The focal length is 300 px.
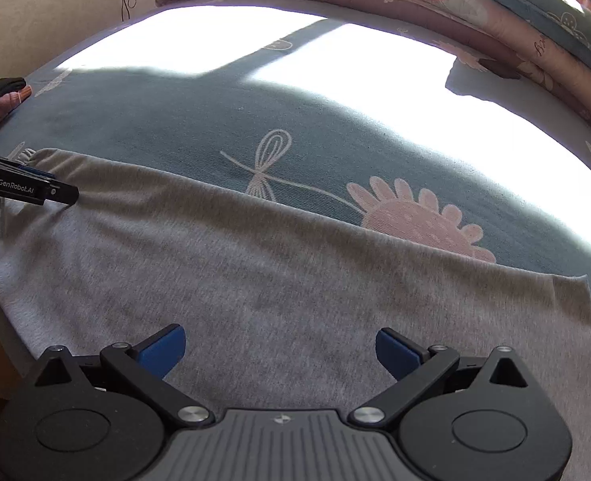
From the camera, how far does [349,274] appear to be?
0.198 metres

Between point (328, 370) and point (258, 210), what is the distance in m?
0.121

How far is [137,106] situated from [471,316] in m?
0.427

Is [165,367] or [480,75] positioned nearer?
[165,367]

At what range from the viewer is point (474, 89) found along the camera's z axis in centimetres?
40.4

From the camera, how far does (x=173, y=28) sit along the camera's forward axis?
544 millimetres

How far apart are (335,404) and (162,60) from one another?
550 mm

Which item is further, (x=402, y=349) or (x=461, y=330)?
(x=461, y=330)

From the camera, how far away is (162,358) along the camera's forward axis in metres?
0.102

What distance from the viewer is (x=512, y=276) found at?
0.633ft

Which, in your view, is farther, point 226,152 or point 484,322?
point 226,152

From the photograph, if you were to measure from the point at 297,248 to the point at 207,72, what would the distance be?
32.6 cm

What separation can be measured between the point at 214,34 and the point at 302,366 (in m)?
0.611

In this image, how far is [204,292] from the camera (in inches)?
7.44

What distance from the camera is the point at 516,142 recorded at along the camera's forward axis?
0.323 metres

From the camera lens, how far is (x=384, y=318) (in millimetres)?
184

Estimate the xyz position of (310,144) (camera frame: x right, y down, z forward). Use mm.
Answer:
(14, -91, 274)

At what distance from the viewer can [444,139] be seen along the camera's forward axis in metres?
0.303

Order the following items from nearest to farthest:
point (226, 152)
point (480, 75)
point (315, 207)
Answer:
point (315, 207), point (226, 152), point (480, 75)

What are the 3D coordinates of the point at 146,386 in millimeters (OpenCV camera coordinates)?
(-38, 37, 63)

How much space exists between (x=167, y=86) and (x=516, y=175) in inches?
18.51

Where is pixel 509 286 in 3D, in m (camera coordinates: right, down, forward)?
(0.172, 0.033, 0.191)

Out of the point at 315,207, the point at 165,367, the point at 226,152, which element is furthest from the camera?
the point at 226,152
